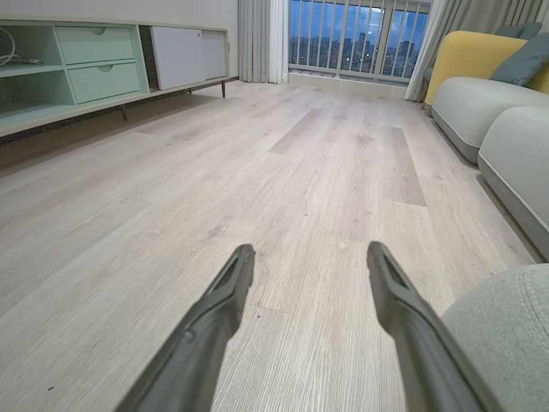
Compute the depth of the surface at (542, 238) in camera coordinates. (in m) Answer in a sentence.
The surface at (542, 238) has a depth from the camera of 0.73 meters.

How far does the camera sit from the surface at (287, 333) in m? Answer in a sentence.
The camera is separated from the surface at (287, 333) by 0.58 meters.

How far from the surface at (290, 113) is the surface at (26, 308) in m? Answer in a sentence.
distance from the surface at (26, 308) to the surface at (290, 113) is roughly 2.04 meters

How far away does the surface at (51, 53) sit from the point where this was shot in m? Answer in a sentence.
Relative to the camera, the surface at (51, 53) sits at a depth of 1.23 meters.

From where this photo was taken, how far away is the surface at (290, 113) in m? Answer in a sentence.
The camera sees the surface at (290, 113) at a depth of 2.32 meters.

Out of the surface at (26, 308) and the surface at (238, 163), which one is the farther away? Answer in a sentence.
Of the surface at (26, 308) and the surface at (238, 163), the one sitting further away is the surface at (238, 163).

